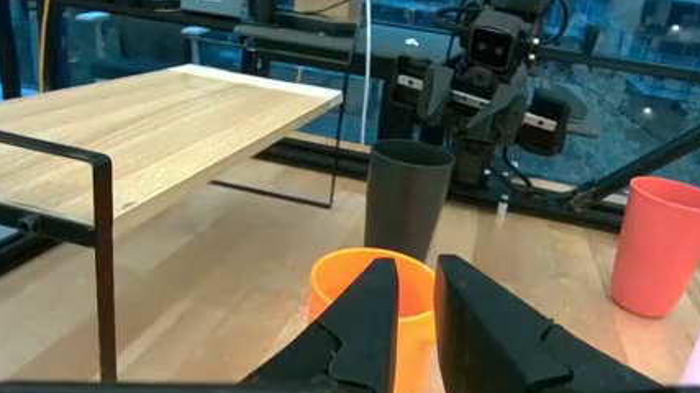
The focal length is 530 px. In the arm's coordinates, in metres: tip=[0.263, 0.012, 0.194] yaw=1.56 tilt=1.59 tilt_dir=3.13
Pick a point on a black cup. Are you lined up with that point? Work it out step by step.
Black cup: at (409, 172)
Going straight down, the gripper lands: below the picture
Gap right in the picture ~ 0.035 m
Gap up in the picture ~ 0.340 m
Picture right, in the arm's axes = (cos(yaw), sin(yaw)) = (cos(1.56), sin(1.56)) = (0.011, 1.000)
Picture up, in the arm's axes = (-sin(yaw), cos(yaw)) = (-1.000, 0.011)
Move = gap right * picture right + gap up * picture up = 0.035 * (0.011, 1.000) + 0.340 * (-1.000, 0.011) = (-0.340, 0.039) m
Goal = tip + move = (0.263, 0.012) + (-0.340, 0.039) = (-0.077, 0.051) m
Length of the move = sqrt((-0.340)**2 + 0.039**2) = 0.342 m
Lined up (within 0.02 m)? 0.342 >= 0.02, so no
